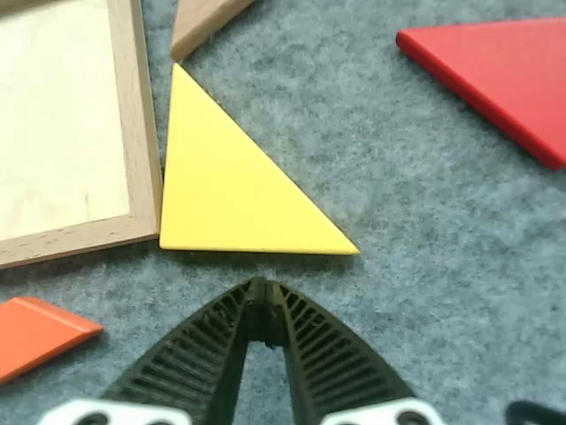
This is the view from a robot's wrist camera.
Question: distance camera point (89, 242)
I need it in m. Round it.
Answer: Approx. 0.14m.

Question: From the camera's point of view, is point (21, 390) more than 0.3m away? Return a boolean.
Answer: False

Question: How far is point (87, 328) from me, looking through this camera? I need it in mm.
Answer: Approx. 137mm.

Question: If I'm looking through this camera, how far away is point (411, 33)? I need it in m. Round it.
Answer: Approx. 0.13m.

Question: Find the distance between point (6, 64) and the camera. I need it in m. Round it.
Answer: Approx. 0.17m.

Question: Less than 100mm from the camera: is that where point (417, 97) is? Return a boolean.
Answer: False

